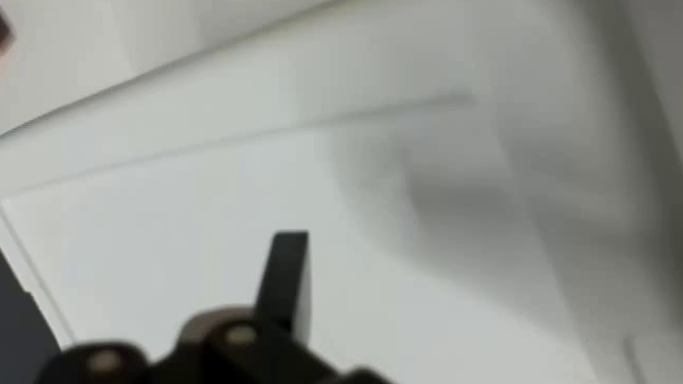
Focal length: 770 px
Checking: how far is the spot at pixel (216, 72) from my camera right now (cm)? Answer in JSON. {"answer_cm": 21}
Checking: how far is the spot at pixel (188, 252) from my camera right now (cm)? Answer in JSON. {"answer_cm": 26}
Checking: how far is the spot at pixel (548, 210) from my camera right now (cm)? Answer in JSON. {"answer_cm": 16}
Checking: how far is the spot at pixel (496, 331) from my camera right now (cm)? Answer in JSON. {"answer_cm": 18}
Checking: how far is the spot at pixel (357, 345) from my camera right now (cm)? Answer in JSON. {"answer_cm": 22}
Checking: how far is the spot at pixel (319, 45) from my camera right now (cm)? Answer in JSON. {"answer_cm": 18}
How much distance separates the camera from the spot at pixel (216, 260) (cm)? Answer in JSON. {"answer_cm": 25}
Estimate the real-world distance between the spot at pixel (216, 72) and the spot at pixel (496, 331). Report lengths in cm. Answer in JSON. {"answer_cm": 10}
